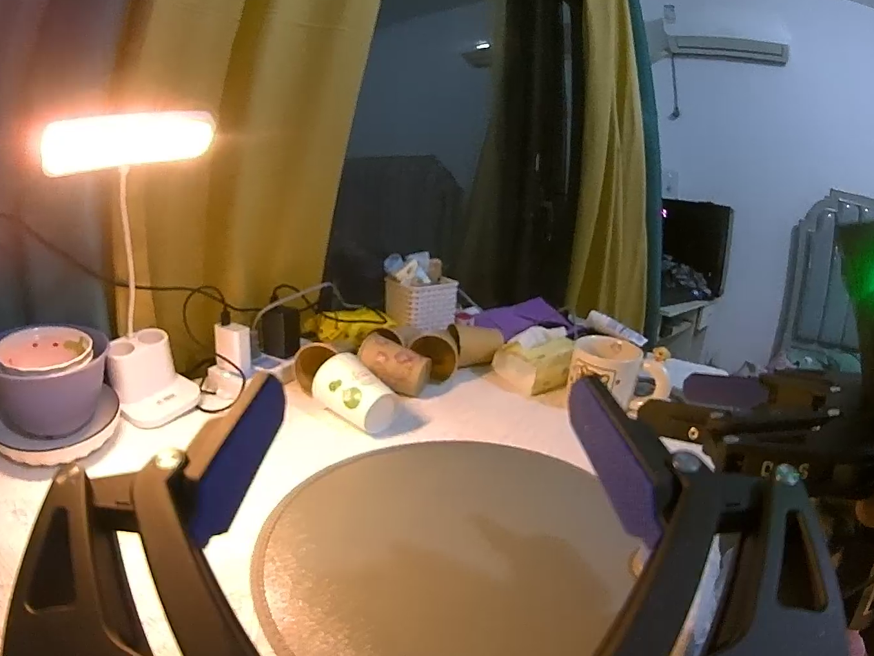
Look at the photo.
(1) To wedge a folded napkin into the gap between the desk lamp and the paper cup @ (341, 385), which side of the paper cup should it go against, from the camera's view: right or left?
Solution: Left
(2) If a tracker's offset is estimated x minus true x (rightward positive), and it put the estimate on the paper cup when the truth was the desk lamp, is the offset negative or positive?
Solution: Positive
